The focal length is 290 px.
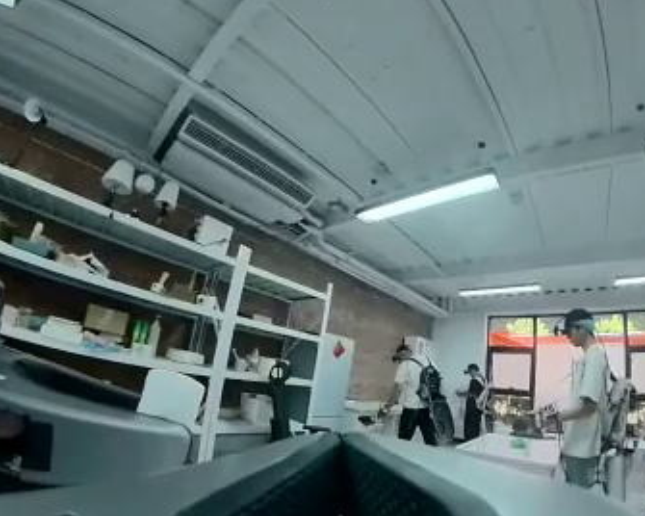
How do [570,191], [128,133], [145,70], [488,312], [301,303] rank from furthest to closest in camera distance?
[488,312]
[301,303]
[128,133]
[570,191]
[145,70]

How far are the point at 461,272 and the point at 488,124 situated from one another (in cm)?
250.2

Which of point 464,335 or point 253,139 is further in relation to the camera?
point 464,335

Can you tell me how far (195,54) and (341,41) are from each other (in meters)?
0.958

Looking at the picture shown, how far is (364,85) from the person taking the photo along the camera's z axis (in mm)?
1763

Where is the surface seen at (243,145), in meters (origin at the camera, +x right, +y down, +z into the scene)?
(-0.624, -0.894, 2.225)

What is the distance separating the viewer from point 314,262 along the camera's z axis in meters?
3.733

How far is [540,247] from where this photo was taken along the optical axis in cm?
302.2

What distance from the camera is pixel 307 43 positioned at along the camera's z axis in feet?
5.082

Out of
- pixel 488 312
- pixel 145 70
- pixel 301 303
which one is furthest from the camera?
pixel 488 312

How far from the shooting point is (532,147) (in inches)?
71.80

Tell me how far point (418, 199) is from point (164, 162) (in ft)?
6.980

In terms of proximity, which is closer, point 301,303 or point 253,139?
point 253,139

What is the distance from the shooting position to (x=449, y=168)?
2309 millimetres

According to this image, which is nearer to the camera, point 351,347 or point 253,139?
point 253,139

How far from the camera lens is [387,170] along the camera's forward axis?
2.515 m

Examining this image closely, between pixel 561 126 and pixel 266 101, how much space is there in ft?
6.843

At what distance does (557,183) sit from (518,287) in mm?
1879

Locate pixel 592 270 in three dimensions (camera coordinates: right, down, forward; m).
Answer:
(3.585, 0.074, 2.974)

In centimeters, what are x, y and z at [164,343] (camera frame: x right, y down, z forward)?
(-138.2, 71.5, 229.4)

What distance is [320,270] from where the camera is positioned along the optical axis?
376.8 centimetres

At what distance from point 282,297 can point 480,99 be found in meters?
2.585

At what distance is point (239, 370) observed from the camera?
2156 mm
